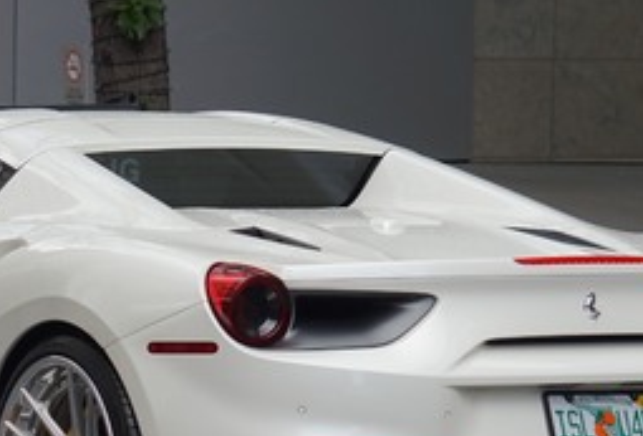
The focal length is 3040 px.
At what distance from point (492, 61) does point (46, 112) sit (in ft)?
60.7

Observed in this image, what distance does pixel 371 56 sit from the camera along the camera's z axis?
1008 inches

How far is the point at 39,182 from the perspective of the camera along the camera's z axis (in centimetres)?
776

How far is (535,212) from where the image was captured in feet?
26.6

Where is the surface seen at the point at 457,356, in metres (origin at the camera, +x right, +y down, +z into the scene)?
(0.31, 0.31, 6.86)

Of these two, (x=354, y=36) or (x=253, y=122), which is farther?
(x=354, y=36)

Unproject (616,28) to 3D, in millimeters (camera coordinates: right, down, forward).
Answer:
(2640, -1693, 27463)

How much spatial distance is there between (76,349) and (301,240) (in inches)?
23.9

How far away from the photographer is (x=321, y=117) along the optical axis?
83.0ft

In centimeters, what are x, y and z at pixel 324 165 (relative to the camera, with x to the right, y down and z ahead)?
(1, -14, 834)

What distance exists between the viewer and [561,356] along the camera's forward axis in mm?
7026

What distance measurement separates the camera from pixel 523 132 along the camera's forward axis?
2702cm

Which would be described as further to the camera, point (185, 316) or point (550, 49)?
point (550, 49)

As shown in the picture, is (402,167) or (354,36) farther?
(354,36)

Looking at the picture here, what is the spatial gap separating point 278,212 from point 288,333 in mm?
1136

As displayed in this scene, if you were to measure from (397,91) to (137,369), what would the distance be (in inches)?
749

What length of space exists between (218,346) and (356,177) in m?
1.67

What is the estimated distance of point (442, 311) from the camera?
6.93 metres

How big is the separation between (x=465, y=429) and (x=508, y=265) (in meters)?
0.43

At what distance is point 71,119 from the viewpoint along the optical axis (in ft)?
27.2

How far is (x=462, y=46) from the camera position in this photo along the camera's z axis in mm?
26222

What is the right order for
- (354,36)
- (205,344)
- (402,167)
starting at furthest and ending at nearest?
(354,36)
(402,167)
(205,344)

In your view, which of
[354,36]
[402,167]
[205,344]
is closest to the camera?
[205,344]
